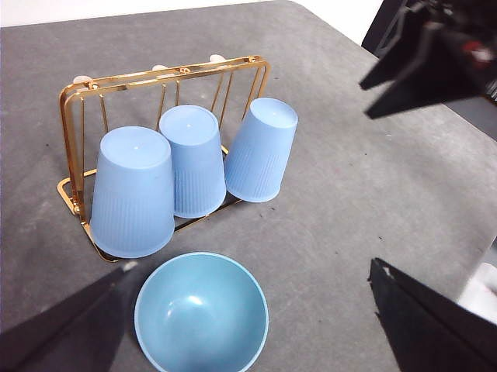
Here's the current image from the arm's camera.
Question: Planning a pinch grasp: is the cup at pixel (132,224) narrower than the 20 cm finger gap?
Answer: yes

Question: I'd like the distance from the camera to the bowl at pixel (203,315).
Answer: The bowl at pixel (203,315) has a depth from the camera of 36.2 cm.

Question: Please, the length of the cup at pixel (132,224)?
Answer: Along its longest axis, the cup at pixel (132,224) measures 12.7 cm.

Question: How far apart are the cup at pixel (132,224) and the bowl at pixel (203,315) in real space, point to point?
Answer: As the crow flies, the cup at pixel (132,224) to the bowl at pixel (203,315) is 12.2 cm.

